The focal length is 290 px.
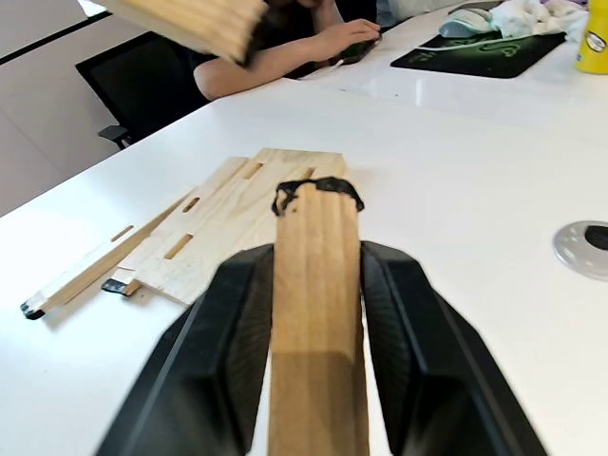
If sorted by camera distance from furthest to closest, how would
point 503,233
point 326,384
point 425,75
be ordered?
point 425,75 → point 503,233 → point 326,384

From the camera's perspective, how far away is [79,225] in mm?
462

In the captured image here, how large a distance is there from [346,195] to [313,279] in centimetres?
3.0

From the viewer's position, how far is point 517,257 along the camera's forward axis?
0.756ft

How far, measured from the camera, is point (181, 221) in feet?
1.15

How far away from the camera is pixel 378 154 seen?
0.38 m

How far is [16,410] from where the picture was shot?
25.2 centimetres

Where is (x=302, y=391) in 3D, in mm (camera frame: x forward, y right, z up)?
(78, -2, -41)

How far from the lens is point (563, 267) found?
21.5cm

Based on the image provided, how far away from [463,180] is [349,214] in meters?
0.27

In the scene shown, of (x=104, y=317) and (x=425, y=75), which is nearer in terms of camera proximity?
(x=104, y=317)

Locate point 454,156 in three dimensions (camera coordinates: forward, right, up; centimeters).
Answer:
(33.6, 16.8, 9.8)

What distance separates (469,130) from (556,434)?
0.33 metres

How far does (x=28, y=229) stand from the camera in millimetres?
507

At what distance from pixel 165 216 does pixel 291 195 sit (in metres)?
0.34

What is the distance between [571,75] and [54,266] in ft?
2.49

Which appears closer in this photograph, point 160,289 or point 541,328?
point 541,328

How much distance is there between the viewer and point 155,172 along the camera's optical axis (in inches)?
20.35

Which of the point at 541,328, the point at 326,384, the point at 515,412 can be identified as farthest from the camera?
the point at 541,328

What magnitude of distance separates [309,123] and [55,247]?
0.44 metres

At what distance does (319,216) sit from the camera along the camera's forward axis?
9.1 cm

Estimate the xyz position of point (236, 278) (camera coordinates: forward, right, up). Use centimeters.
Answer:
(7.0, -1.8, -0.9)

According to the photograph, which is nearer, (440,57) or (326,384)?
(326,384)
